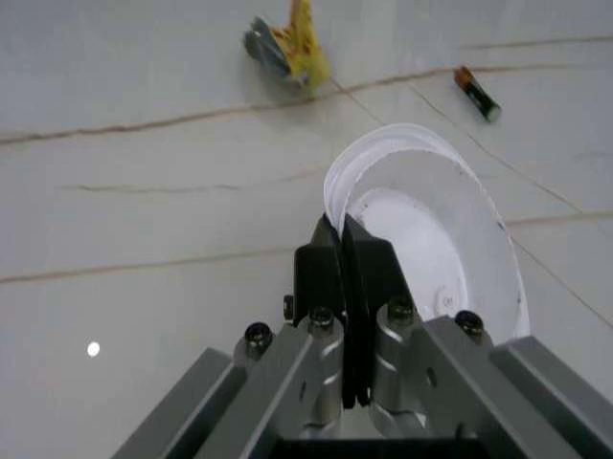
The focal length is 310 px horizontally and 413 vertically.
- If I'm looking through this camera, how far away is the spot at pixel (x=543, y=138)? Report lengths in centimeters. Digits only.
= 20.6
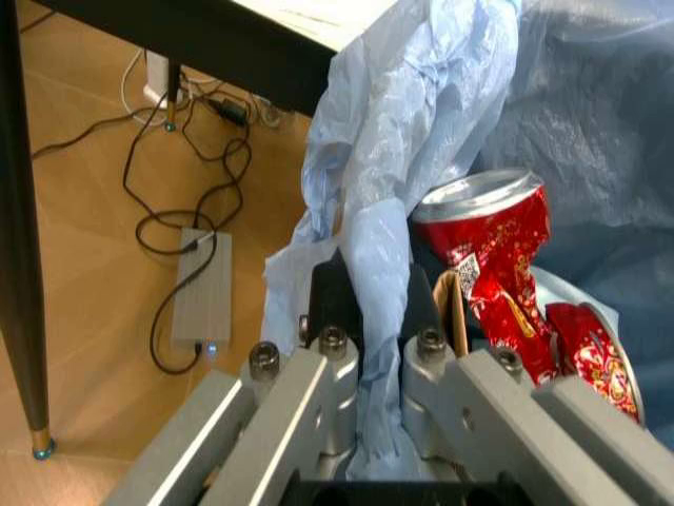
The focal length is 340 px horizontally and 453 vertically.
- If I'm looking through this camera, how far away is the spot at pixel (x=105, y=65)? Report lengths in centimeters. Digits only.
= 113.0
